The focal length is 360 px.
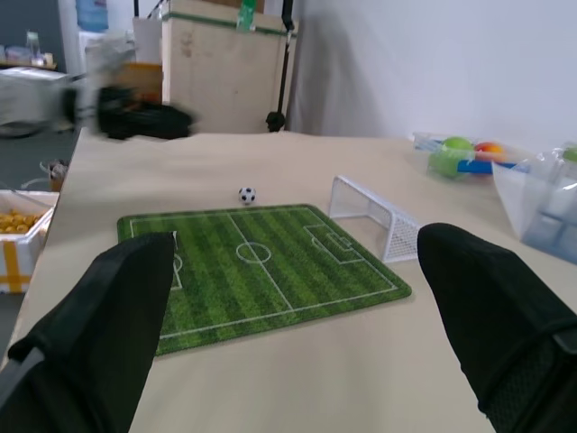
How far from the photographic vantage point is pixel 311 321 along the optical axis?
0.261m

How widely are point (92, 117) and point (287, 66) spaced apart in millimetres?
1008

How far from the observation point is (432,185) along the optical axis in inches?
24.28

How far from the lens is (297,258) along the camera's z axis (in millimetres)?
337

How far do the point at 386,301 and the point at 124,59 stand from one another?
1.150 ft

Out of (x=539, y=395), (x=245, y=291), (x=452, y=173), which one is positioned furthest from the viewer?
(x=452, y=173)

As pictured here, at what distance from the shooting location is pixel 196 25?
1100 millimetres

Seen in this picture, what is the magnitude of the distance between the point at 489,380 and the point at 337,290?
9.03 inches

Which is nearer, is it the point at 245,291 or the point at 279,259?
the point at 245,291

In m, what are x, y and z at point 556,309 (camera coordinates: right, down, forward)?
(0.048, 0.017, 0.061)

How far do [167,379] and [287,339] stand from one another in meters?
0.081

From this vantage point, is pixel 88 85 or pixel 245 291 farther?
pixel 88 85

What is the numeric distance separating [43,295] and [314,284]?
0.673 ft

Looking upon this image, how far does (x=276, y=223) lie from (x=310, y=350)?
0.608 feet

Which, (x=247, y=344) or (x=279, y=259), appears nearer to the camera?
(x=247, y=344)

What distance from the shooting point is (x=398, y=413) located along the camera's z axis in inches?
7.80

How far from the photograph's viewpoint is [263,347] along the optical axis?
0.233m

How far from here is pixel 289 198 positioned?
0.472 metres

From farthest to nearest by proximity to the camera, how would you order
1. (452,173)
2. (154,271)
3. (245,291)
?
(452,173) → (245,291) → (154,271)

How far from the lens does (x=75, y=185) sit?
1.403ft

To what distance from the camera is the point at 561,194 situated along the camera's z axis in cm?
41.1

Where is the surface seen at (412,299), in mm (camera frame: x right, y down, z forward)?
(110, 73, 302)

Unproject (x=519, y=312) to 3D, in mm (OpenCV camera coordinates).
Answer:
(43, 18, 63)
